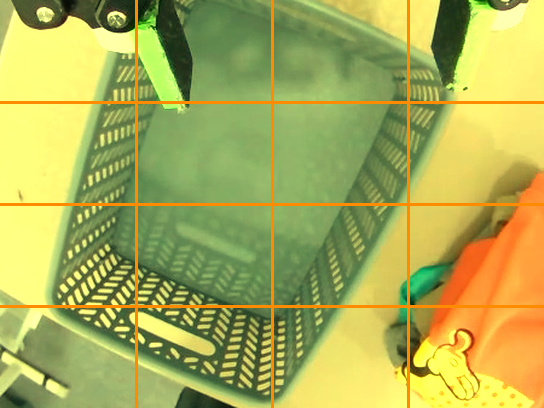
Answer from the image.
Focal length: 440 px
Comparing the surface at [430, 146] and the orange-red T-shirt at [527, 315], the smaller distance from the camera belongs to the surface at [430, 146].
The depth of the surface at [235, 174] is 40.3 cm.
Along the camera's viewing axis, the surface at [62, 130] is 40.1 cm out.
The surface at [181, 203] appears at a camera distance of 41.4 cm.
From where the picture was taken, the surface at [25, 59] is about 37.7 cm away.
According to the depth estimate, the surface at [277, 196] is 40.8 cm from the camera.
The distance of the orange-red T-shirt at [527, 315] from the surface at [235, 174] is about 29.5 cm.
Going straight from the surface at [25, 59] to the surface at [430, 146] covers 38.1 cm.
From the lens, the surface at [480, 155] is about 39.1 cm away.
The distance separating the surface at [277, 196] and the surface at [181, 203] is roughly 9.2 cm.
